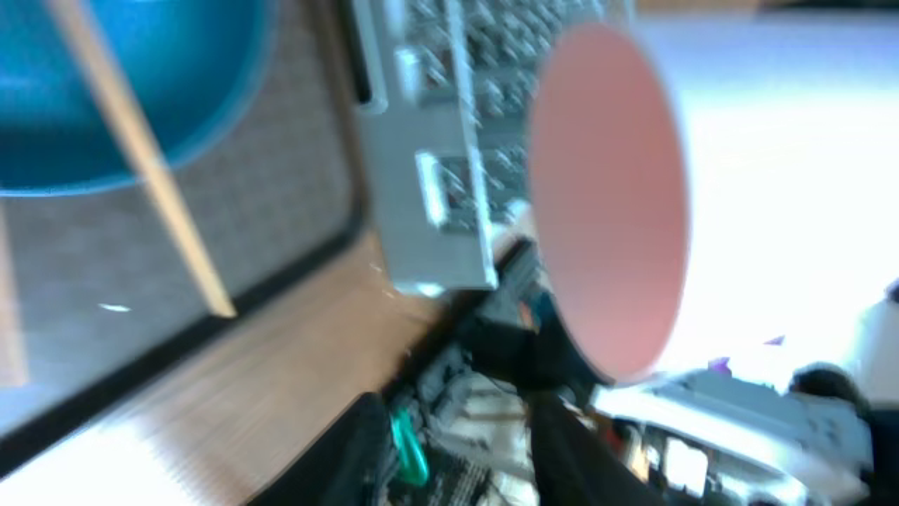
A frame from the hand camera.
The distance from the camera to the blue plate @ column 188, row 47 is 9 inches.
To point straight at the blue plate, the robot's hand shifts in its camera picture up.
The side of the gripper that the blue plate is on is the left.
